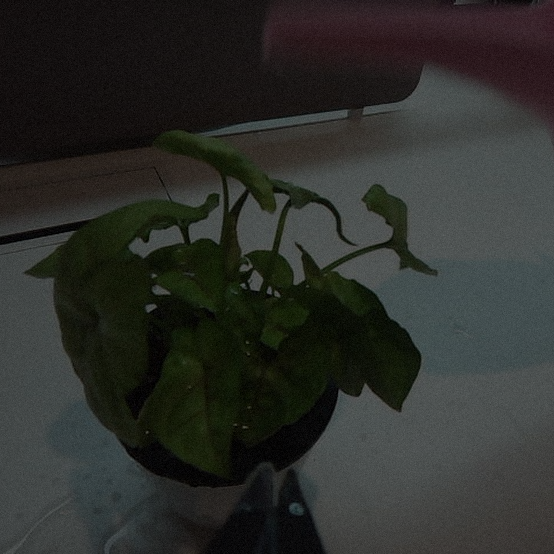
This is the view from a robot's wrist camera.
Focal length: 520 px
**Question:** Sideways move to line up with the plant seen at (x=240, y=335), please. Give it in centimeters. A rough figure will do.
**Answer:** 3 centimeters left to line up with the plant seen at (x=240, y=335).

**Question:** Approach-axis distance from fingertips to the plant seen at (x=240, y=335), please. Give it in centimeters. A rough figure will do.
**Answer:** Around 12 centimeters forward.

